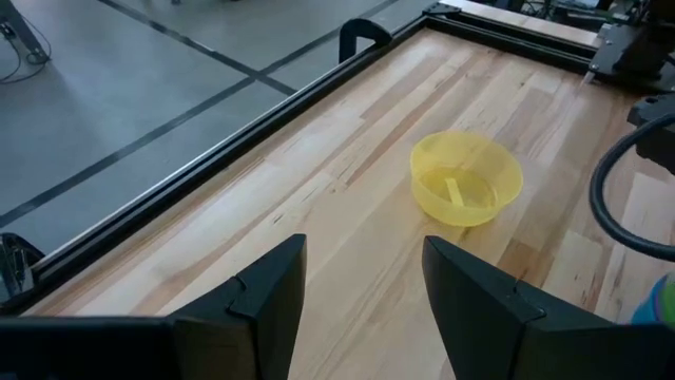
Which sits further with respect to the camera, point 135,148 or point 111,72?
point 111,72

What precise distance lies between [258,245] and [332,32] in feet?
8.280

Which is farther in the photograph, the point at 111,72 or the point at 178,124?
the point at 111,72

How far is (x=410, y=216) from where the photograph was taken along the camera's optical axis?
380mm

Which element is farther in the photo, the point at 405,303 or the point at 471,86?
the point at 471,86

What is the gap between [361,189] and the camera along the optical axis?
406 mm

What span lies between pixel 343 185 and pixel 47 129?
2185 mm

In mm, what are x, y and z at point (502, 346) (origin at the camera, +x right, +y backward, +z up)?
(30, -63, -29)

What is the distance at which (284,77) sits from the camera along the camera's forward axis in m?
2.146

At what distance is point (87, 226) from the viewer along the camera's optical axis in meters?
1.441

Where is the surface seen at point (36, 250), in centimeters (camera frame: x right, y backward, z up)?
(-30.5, -34.0, -5.8)

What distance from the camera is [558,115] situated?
1.625 ft

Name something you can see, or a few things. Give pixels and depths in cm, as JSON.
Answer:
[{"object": "yellow bowl", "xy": [465, 181], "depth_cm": 40.7}]

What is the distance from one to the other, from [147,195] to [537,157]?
0.477 meters

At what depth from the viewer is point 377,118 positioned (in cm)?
49.2

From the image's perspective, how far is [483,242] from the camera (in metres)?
0.357

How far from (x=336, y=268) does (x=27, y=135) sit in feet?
7.452

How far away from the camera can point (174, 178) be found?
1.312ft
